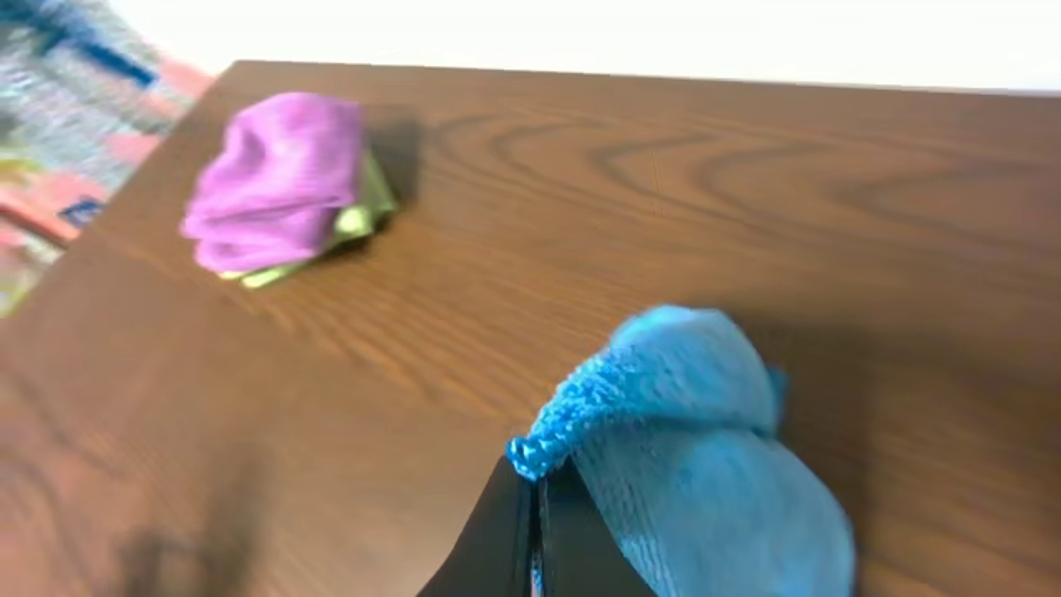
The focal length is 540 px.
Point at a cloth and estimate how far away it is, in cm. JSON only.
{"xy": [277, 183], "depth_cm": 48.1}
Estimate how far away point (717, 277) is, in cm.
37.5
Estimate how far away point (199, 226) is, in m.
0.508
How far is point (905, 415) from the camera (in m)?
0.295
